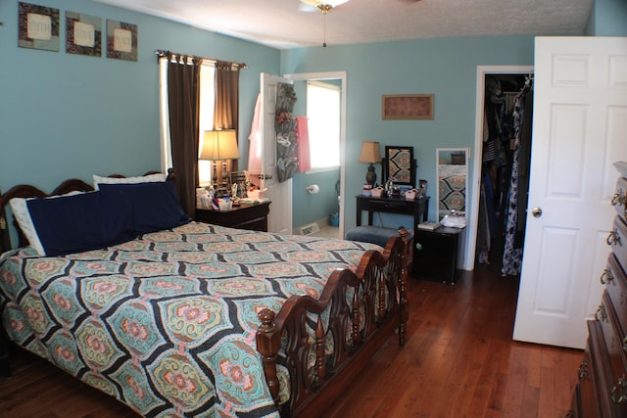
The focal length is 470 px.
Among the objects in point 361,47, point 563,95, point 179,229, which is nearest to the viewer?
point 563,95

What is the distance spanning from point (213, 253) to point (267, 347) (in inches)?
52.4

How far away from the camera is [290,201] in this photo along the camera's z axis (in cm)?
598

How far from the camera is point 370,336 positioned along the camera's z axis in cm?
278

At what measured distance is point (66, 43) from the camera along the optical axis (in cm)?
338

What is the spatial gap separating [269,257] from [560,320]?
205 centimetres

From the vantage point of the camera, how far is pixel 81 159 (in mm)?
3568

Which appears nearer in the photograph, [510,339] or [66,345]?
[66,345]

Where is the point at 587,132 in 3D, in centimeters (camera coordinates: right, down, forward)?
(175, -49, 302)

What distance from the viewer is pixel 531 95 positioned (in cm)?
446

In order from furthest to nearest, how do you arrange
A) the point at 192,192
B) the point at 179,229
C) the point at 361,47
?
the point at 361,47 > the point at 192,192 > the point at 179,229

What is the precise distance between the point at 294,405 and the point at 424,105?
3913 mm

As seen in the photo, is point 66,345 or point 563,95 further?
point 563,95

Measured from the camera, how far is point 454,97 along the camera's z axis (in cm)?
500

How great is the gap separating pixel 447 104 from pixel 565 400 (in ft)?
10.7

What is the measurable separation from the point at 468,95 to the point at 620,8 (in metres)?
1.83

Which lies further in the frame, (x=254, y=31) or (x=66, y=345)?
(x=254, y=31)

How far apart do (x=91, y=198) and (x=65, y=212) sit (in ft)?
0.76

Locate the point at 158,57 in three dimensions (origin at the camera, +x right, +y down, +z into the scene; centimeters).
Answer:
(-134, -131, 407)

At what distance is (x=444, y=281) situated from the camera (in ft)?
15.3

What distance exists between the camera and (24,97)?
320 centimetres

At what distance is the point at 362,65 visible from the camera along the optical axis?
541 cm

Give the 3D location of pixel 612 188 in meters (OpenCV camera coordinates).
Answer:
(1.91, -0.13, 3.02)
